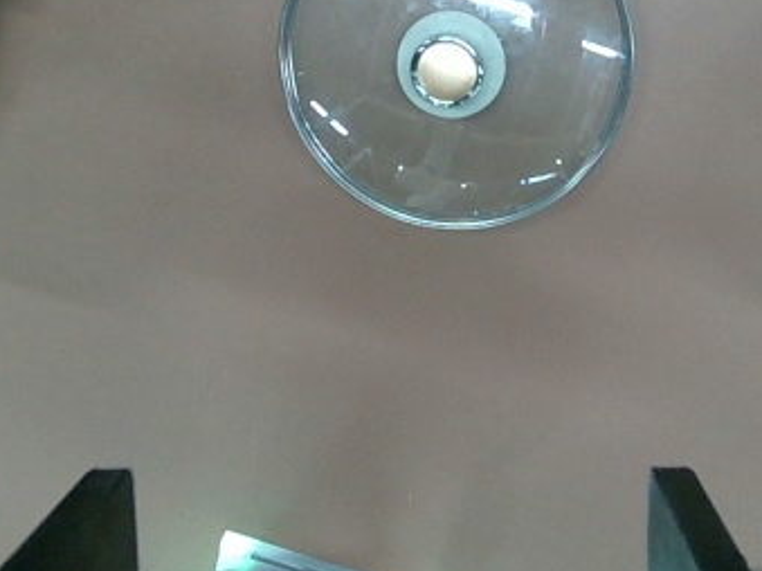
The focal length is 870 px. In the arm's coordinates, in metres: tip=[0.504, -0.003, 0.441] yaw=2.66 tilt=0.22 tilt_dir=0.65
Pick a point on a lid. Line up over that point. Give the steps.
Lid: pixel (455, 48)
Going straight down, the gripper lands at: (493, 68)
Error right in the picture ~ -0.023 m
Error up in the picture ~ 0.016 m
Picture right, in the arm's axes = (cos(yaw), sin(yaw)) = (cos(2.66), sin(2.66)) = (-0.886, 0.463)
Picture up, in the arm's axes = (-sin(yaw), cos(yaw)) = (-0.463, -0.886)
Move = error right * picture right + error up * picture up = -0.023 * (-0.886, 0.463) + 0.016 * (-0.463, -0.886) = (0.013, -0.025) m
New position = tip + move = (0.504, -0.003) + (0.013, -0.025) = (0.517, -0.028) m
Distance to move = sqrt(0.013**2 + (-0.025)**2) = 0.028 m
Lined up before moving (within 0.02 m)? 0.028 >= 0.02, so no
